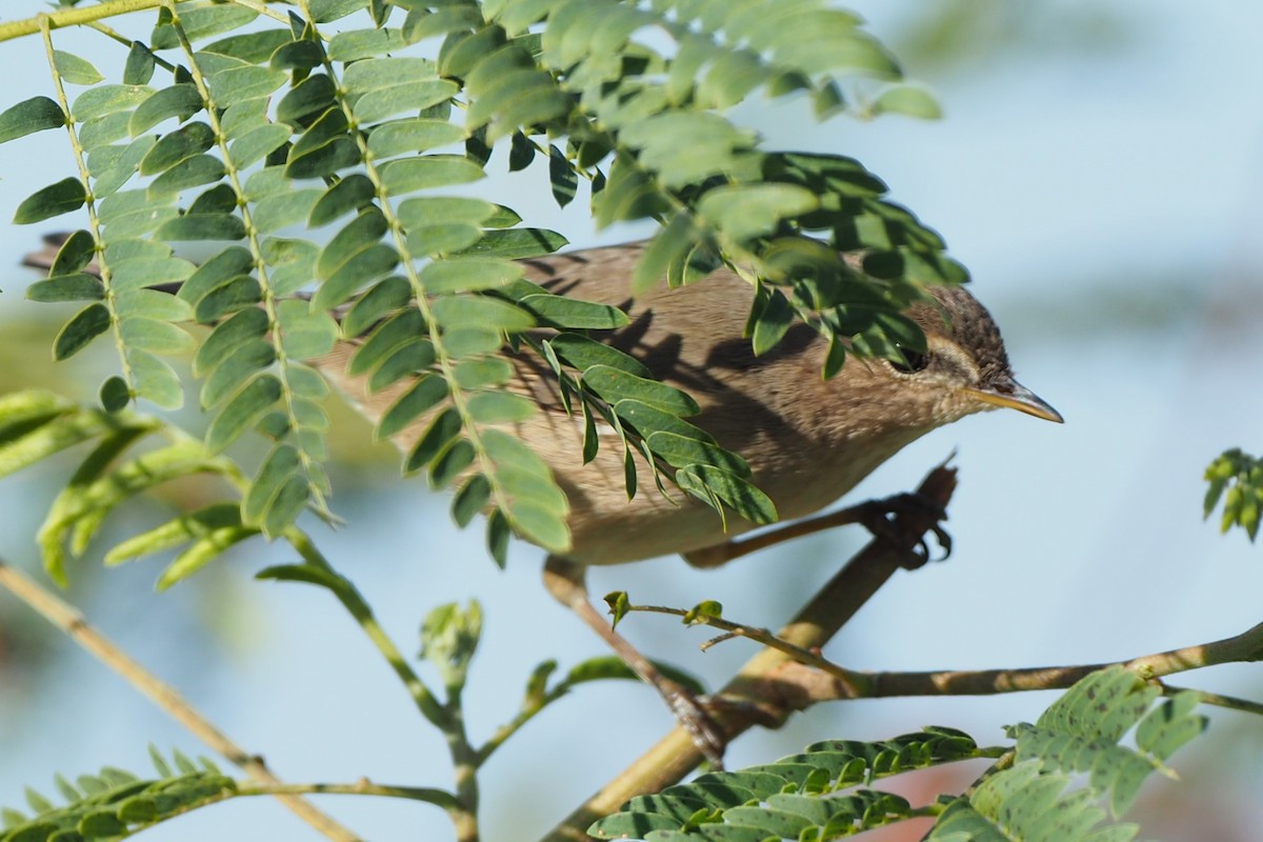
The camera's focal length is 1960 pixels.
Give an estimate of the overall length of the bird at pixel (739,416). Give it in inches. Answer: 4.3 inches
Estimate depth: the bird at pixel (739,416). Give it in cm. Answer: 21.5 centimeters
